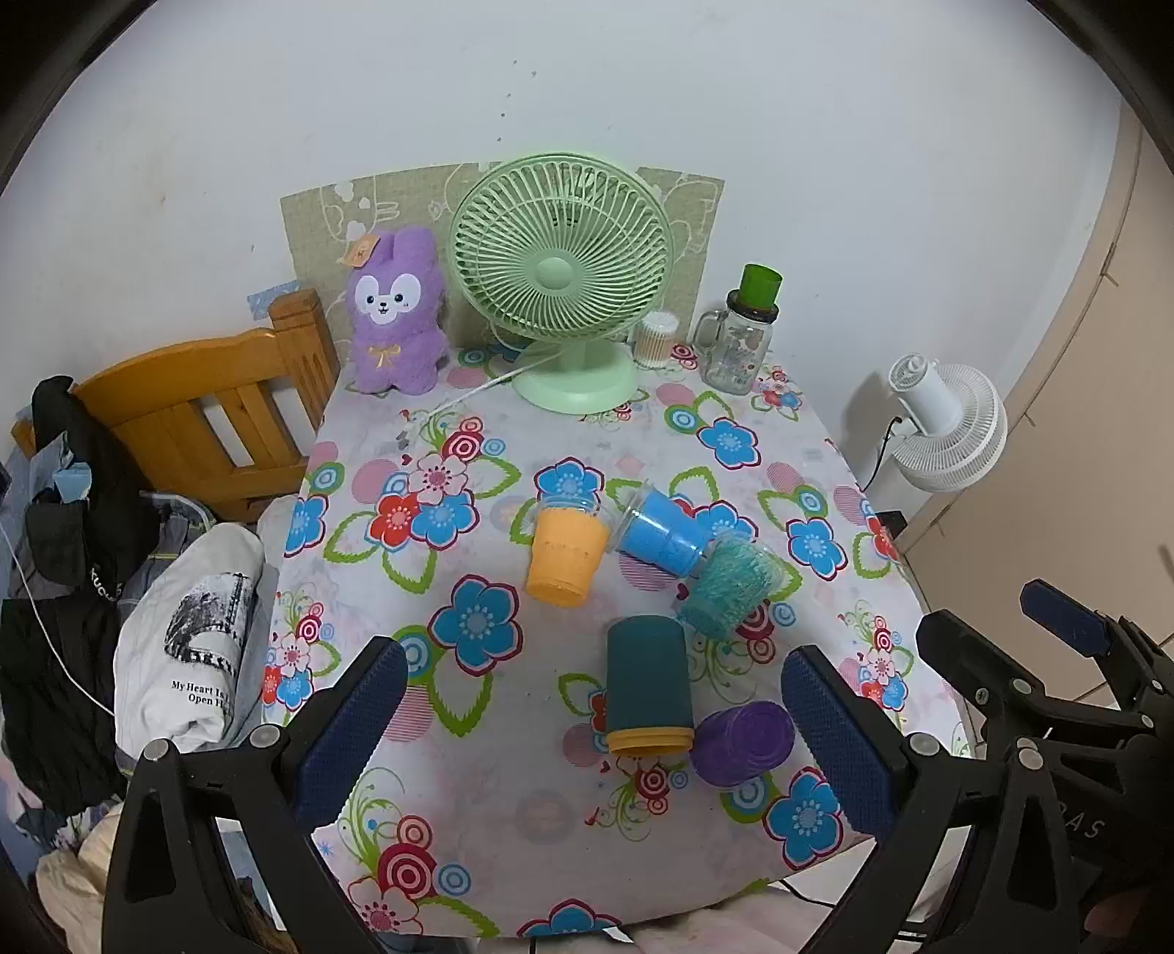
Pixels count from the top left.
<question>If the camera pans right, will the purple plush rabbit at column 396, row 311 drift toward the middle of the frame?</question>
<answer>no</answer>
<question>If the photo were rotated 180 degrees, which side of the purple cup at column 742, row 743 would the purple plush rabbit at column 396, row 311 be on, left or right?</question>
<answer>right</answer>
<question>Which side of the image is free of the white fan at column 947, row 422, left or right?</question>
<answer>left</answer>
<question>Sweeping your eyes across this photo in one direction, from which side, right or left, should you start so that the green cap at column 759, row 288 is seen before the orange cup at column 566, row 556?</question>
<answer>right</answer>
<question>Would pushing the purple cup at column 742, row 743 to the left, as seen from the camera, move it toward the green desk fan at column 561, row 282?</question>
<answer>yes</answer>
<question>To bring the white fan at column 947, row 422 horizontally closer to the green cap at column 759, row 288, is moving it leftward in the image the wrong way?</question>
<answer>no</answer>
